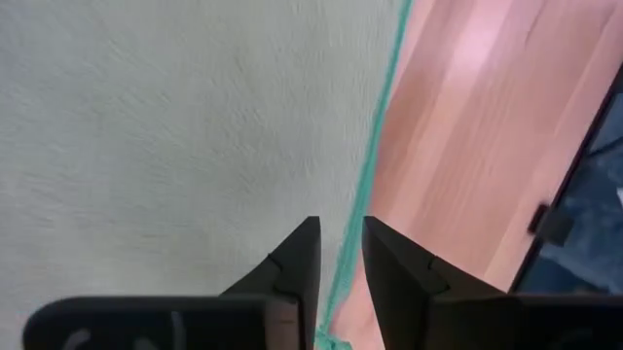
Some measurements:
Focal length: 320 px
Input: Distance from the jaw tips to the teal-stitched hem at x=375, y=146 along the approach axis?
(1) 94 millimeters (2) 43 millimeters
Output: 2
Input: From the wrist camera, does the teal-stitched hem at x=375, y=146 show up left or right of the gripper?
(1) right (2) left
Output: 1
